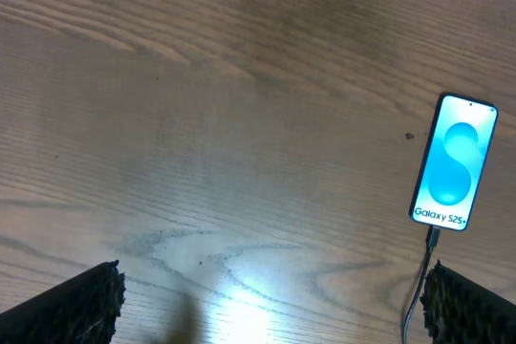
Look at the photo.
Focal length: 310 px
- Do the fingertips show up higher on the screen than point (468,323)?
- Yes
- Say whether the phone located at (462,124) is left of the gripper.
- No
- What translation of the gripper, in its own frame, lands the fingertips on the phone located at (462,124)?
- 226 mm right / 40 mm down / 290 mm forward
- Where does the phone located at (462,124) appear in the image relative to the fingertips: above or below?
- Above
